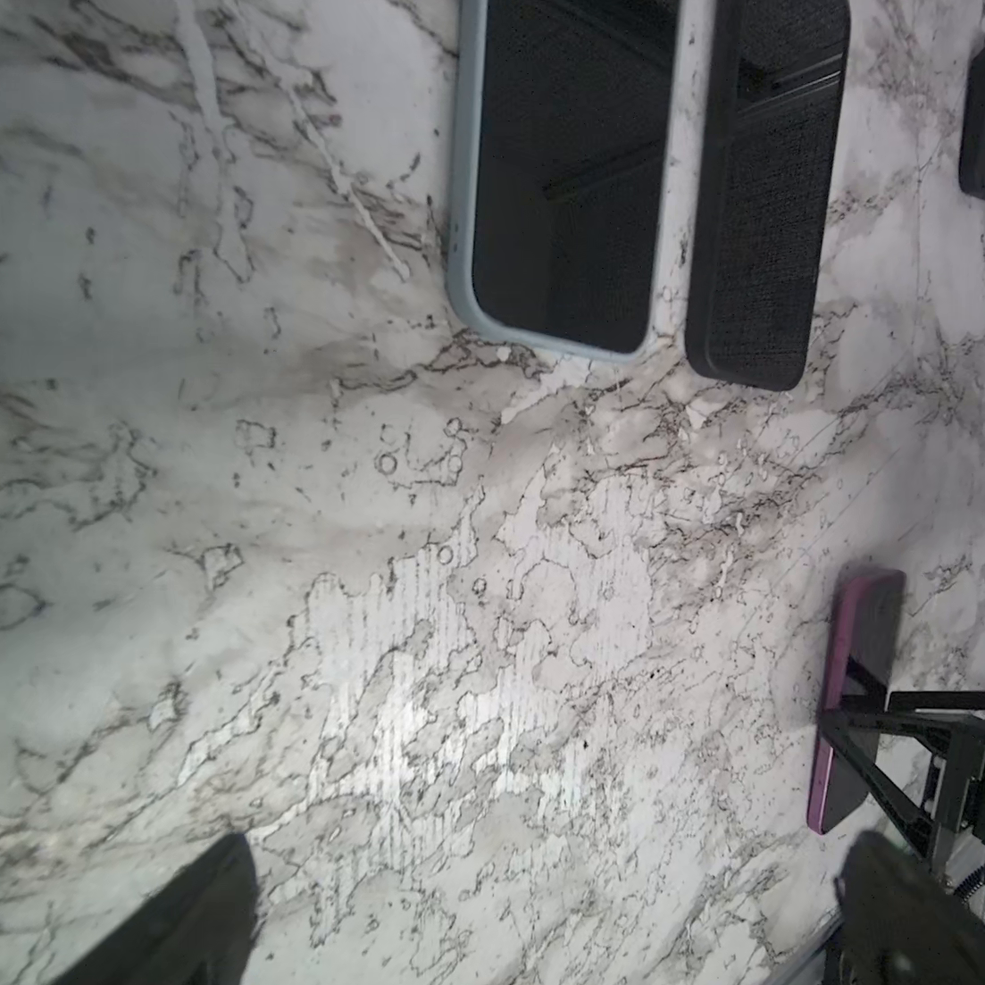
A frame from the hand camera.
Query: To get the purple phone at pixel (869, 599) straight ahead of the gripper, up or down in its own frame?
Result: Down
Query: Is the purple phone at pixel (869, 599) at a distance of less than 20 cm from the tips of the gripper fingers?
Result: No
